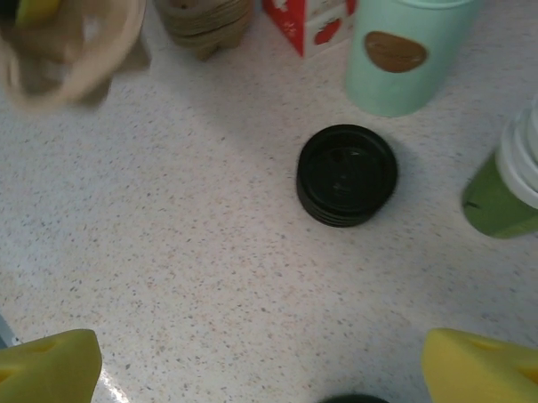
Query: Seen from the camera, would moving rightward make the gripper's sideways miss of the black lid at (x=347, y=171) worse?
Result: no
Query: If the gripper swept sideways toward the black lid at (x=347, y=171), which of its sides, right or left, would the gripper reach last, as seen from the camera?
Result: right
